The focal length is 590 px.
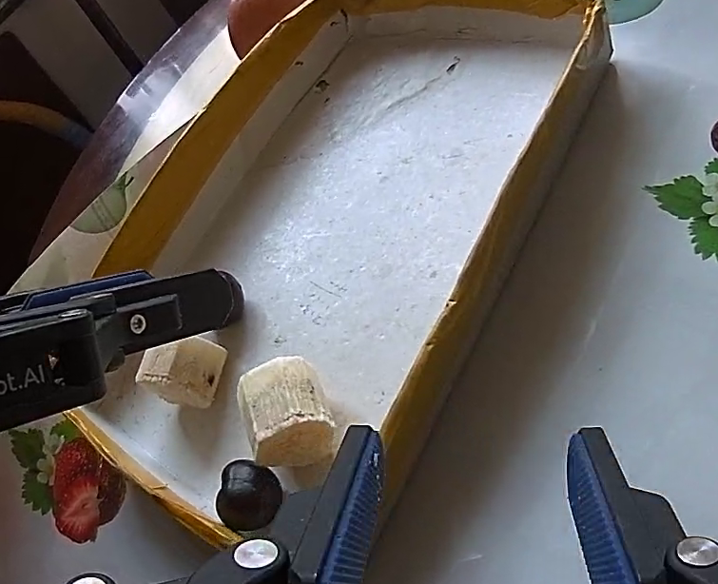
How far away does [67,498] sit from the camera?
0.29 meters

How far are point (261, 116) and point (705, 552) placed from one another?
1.067ft

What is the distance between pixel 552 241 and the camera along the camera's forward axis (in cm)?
23.2

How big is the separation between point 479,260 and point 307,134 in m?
0.18

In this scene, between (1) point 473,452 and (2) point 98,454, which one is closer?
(1) point 473,452

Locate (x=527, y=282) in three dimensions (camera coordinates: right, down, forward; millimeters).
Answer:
(67, -4, 227)

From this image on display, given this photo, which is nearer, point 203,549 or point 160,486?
point 160,486

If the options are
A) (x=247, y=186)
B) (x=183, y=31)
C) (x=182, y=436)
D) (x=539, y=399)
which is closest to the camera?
(x=539, y=399)

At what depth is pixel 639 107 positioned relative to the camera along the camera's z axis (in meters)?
0.25

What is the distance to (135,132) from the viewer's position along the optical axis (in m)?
0.54

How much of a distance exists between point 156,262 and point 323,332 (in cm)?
11.6

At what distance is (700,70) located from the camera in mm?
242

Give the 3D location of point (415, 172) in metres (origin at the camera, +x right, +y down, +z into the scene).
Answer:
(0.027, -0.059, 0.283)

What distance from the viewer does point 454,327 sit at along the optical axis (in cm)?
19.4

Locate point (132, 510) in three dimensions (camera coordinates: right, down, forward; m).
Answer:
(-0.116, 0.106, 0.263)

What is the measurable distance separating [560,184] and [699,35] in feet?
0.41

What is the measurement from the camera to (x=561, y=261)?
0.23 meters

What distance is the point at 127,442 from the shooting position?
0.886ft

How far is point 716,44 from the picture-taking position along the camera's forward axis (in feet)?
0.80

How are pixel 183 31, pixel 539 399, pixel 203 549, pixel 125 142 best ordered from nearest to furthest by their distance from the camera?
pixel 539 399
pixel 203 549
pixel 125 142
pixel 183 31

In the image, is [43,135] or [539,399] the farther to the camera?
[43,135]

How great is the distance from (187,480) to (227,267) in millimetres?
113

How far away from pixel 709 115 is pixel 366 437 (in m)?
0.23
